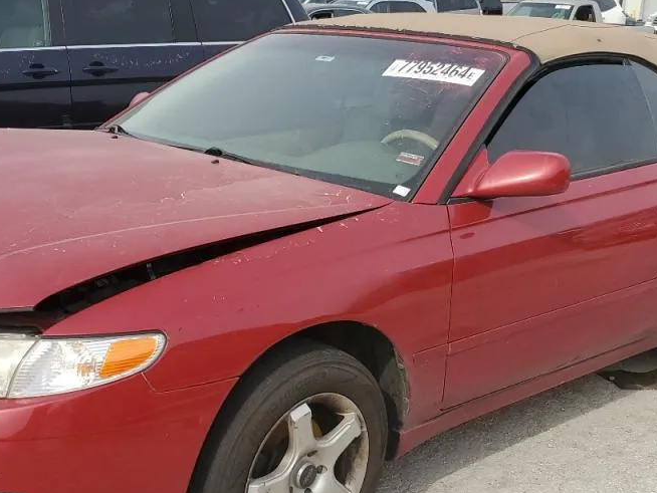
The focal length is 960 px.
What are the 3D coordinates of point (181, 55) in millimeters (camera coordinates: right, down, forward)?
(-1036, -1332, 6855)

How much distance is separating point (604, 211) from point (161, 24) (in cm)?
419

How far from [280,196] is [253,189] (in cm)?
10

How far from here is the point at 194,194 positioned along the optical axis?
9.10 feet

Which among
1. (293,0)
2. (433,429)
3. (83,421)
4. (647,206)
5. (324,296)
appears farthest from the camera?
(293,0)

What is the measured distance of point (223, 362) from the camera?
2.34 m

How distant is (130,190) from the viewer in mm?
2764

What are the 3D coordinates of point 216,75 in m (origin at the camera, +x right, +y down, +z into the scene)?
(-0.45, -0.68, 3.93)

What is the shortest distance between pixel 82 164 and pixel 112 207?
51 centimetres

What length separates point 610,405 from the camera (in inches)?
164

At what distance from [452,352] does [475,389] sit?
0.24 m

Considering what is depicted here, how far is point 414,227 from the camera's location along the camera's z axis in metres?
2.87

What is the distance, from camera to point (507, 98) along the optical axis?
10.7ft

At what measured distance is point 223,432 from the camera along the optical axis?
7.90 feet

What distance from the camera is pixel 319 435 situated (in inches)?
107

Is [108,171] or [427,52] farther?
[427,52]

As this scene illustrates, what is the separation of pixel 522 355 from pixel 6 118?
4012 millimetres

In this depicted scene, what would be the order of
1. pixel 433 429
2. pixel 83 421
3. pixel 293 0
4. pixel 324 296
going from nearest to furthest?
1. pixel 83 421
2. pixel 324 296
3. pixel 433 429
4. pixel 293 0

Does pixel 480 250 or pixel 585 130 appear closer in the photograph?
pixel 480 250

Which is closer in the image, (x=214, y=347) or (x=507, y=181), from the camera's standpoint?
(x=214, y=347)

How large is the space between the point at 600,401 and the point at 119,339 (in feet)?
8.68

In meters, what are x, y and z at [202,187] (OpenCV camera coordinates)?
(-0.37, -0.17, 2.86)

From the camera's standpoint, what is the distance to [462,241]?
9.74 feet
